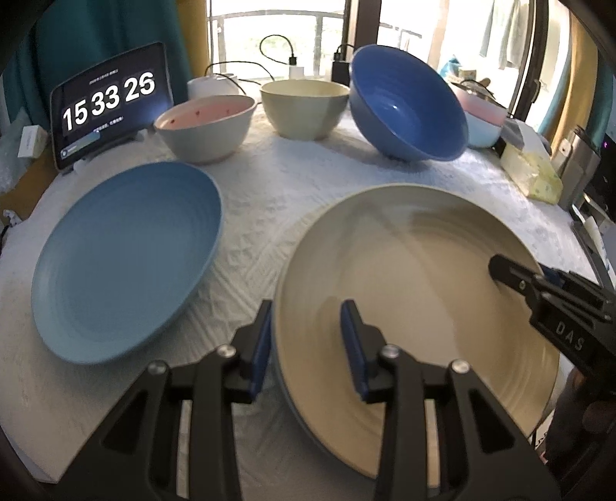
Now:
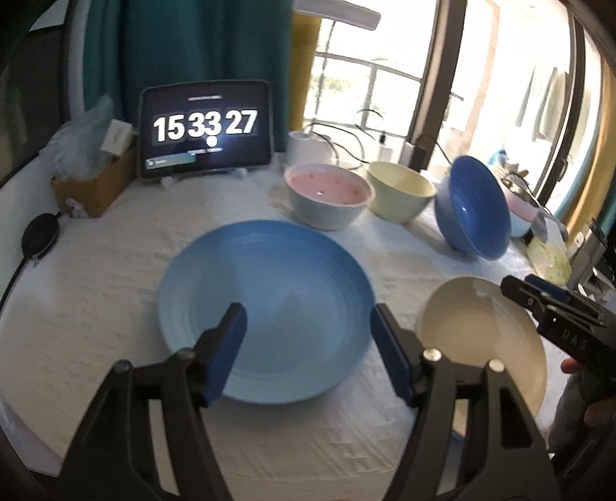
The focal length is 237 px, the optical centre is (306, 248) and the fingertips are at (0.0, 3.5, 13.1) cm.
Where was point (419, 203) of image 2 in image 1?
[323, 106]
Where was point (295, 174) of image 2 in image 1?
[177, 114]
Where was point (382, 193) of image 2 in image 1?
[275, 106]
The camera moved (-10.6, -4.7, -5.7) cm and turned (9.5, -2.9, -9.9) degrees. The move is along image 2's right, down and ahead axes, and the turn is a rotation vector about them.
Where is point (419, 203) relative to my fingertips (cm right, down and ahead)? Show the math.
Same point in image 1: (323, 106)
Lens distortion: too large to triangulate
Depth by eye ≈ 30.6 cm
Right of the camera ≈ 16.0 cm
Down from the camera ≈ -6.4 cm
From the fingertips = (right, down, depth) − fingertips = (16.0, -6.4, 30.6) − (0.0, 3.5, 13.1) = (16.0, -9.9, 17.5) cm
Between the fingers? no
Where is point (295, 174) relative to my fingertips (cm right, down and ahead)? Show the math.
Same point in image 1: (177, 114)
Lens distortion: too large to triangulate
Depth by eye ≈ 31.7 cm
Right of the camera ≈ -1.5 cm
Down from the camera ≈ -10.3 cm
From the fingertips = (right, down, depth) − fingertips = (-1.5, -10.3, 31.7) − (0.0, 3.5, 13.1) = (-1.5, -13.8, 18.6) cm
Between the fingers? no
